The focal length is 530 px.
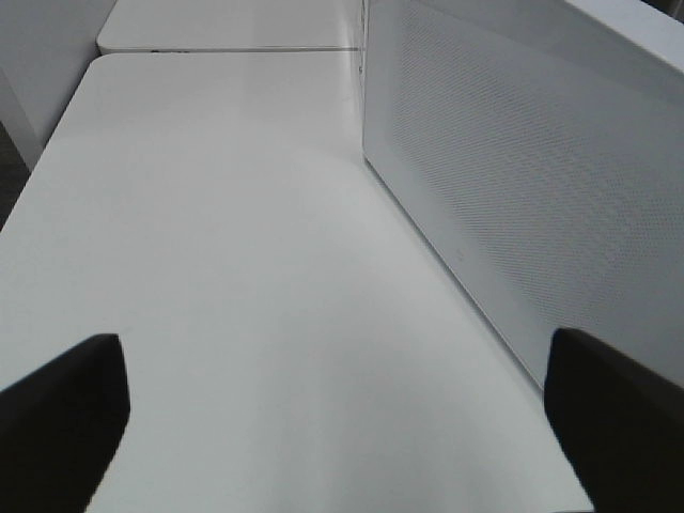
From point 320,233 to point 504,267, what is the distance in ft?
0.565

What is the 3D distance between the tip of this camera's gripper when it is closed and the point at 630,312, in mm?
209

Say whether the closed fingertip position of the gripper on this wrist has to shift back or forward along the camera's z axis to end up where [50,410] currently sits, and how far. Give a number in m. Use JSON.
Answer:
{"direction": "back", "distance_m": 0.030}

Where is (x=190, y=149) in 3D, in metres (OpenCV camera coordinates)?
(-0.158, -0.089, 0.559)

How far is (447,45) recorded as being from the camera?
350 mm

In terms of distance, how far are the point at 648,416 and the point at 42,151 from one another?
2.130 feet

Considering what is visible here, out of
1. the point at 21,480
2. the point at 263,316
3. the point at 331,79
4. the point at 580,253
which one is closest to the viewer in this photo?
the point at 21,480

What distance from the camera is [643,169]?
237 mm

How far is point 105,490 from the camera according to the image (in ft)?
1.081

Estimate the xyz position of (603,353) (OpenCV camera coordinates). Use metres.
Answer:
(0.051, 0.023, 0.104)

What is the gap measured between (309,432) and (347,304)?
10.6 centimetres

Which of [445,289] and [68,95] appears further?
[68,95]

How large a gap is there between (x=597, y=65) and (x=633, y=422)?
199mm

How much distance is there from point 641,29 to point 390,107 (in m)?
0.242

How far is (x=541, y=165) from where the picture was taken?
299 millimetres

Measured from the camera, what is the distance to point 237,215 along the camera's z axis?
49.0 cm

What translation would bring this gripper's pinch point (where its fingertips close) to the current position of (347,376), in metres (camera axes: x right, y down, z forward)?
(0.006, 0.071, 0.257)

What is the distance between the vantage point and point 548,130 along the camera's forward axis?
0.936 feet

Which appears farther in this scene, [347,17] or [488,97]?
[347,17]

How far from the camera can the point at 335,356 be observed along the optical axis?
0.389 metres

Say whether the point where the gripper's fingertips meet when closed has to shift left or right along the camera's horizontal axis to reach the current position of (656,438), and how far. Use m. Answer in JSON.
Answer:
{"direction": "right", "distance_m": 0.051}

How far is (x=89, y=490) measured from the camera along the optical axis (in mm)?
104

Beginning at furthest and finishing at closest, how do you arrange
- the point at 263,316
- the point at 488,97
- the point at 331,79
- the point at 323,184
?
the point at 331,79 > the point at 323,184 > the point at 263,316 > the point at 488,97

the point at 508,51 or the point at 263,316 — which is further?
the point at 263,316

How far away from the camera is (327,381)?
37.6cm

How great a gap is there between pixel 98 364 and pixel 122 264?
0.374 m

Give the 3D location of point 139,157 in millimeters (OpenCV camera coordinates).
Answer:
(-208, -79, 551)
